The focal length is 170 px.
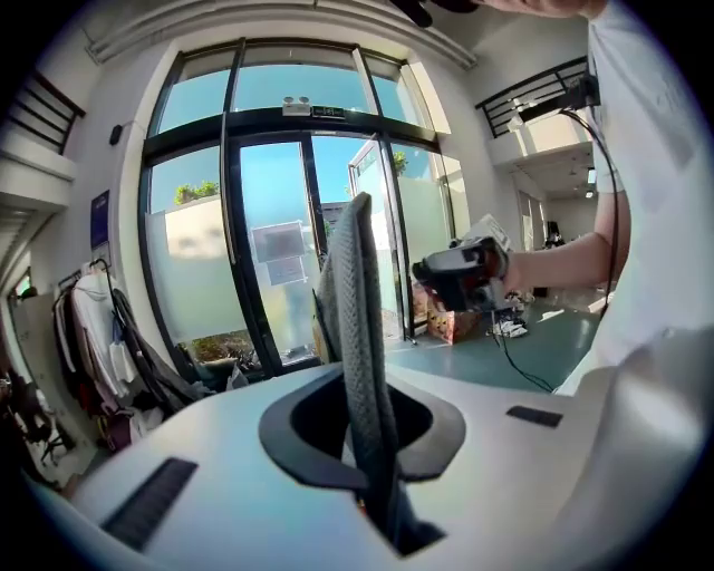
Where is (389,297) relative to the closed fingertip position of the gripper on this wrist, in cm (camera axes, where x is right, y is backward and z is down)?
(39.7, -189.7, 9.8)

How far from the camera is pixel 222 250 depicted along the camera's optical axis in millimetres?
1142

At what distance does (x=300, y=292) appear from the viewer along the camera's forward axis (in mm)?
1447

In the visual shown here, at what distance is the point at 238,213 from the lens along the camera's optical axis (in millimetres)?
1129

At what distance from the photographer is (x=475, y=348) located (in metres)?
1.504

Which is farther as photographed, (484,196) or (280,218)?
(484,196)

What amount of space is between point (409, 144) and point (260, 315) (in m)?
2.398

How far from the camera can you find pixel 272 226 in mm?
1268

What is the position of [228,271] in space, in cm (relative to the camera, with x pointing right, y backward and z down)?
(-104.6, -118.9, -10.7)

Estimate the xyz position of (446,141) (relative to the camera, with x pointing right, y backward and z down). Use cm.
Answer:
(113.6, -159.1, -180.7)

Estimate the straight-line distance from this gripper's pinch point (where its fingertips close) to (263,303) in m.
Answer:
1.477

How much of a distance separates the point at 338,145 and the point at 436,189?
50.71 inches

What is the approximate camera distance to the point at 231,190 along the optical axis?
3.494ft

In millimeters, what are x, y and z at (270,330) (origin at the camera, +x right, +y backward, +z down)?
(-769, -1397, 414)

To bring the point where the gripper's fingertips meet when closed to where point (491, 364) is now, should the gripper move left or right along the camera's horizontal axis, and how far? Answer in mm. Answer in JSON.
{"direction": "right", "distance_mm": 1251}

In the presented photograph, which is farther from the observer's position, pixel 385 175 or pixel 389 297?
pixel 389 297

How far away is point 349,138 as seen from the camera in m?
1.463

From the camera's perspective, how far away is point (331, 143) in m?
1.408

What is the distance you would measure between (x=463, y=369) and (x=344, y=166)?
2.392 m

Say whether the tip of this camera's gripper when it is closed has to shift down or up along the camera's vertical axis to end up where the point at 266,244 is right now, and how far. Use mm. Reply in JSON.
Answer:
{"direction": "up", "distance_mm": 381}

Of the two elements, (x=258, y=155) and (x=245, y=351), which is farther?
(x=245, y=351)

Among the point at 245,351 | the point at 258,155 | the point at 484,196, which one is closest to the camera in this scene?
the point at 258,155

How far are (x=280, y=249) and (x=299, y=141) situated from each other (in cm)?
99.2

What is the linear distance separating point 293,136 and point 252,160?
41.8 cm

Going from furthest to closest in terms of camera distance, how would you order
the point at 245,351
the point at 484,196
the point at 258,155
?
1. the point at 484,196
2. the point at 245,351
3. the point at 258,155

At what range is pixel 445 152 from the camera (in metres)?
1.669

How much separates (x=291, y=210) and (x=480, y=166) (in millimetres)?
2448
